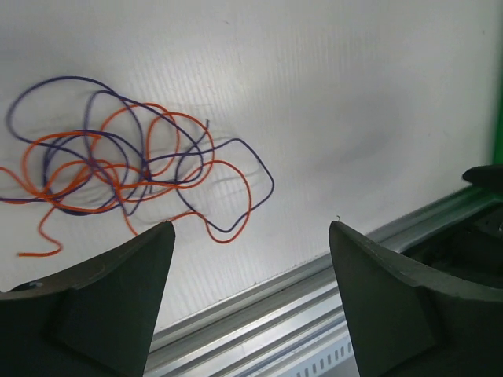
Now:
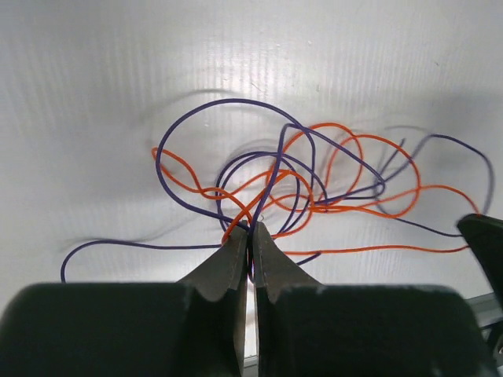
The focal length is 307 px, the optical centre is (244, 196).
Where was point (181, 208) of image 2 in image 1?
[6, 202]
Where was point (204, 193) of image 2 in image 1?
[22, 184]
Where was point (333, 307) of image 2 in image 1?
on the gripper
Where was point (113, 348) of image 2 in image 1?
on the gripper
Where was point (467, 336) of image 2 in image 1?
on the gripper
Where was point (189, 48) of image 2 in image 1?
out of view
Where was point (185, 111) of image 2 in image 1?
out of view
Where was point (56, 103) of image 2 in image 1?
out of view
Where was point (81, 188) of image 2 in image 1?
out of view
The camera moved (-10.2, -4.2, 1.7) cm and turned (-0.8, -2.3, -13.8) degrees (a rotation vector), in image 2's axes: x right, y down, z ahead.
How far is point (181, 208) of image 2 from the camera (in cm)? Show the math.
Same point in image 1: (6, 202)
Lens distortion: small
With the camera's turn undone = (6, 202) rotated by (0.8, 2.3, 13.8) degrees = (31, 144)
Shift in x = 31 - 181 = -150 px
Pixels from centre = 31 - 244 = -213 px
Depth = (focal length * move right - pixels from centre * move ahead) / shift = (307 * (-10.2) - (-213) * 1.7) / (-150) = (-3131.4 - (-362.1)) / (-150) = -2769.3 / (-150) = 18.5 cm
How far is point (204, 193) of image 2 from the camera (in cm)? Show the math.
Same point in image 1: (22, 184)
Lens distortion: small
With the camera's turn undone = (22, 184) rotated by (0.8, 2.3, 13.8) degrees = (49, 130)
Shift in x = 49 - 204 = -155 px
Pixels from centre = 49 - 244 = -195 px
Depth = (focal length * move right - pixels from centre * move ahead) / shift = (307 * (-10.2) - (-195) * 1.7) / (-155) = (-3131.4 - (-331.5)) / (-155) = -2799.9 / (-155) = 18.1 cm
